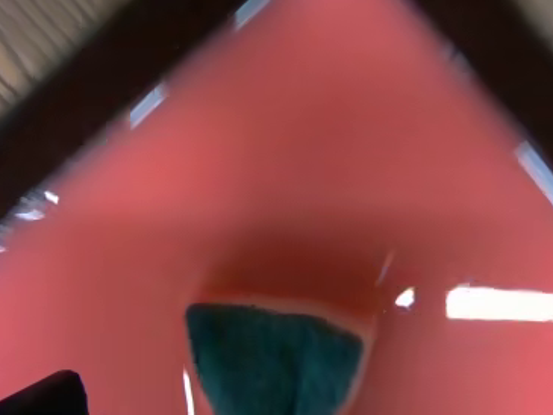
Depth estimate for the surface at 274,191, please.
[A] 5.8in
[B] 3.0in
[A]
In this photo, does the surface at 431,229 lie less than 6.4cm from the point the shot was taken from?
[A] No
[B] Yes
[A]
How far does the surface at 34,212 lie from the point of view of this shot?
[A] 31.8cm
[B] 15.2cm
[B]
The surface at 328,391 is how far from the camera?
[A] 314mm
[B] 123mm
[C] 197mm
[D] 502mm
[B]
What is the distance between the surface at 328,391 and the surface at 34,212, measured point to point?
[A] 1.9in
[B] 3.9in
[B]
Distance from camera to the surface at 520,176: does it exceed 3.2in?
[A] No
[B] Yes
[B]
